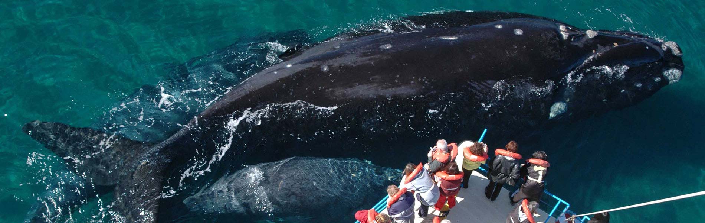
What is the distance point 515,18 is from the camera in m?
12.9

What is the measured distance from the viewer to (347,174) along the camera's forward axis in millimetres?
11891

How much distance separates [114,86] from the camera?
13.3 meters

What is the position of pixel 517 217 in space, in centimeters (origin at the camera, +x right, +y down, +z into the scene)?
(300, 193, 929)

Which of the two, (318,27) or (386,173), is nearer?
(386,173)

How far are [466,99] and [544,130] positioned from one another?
2.82m

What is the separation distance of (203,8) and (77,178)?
6.17 m

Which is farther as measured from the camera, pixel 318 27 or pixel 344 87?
pixel 318 27

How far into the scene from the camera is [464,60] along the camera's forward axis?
11.6 meters

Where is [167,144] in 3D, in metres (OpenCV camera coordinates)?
(-3.87, 0.68, 10.66)

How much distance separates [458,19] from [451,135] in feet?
10.5

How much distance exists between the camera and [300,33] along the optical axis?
47.0ft

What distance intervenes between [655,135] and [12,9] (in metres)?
18.5

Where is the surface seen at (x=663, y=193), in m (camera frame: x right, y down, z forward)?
(8.06, 2.13, 13.20)

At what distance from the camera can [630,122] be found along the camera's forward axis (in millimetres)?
14250

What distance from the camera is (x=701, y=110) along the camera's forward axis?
14875 mm

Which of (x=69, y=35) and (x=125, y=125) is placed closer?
(x=125, y=125)

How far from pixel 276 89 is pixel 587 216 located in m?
6.99

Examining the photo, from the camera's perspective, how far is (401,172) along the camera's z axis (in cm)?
1243

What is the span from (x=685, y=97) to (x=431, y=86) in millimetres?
8878

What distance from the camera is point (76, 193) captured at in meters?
11.3
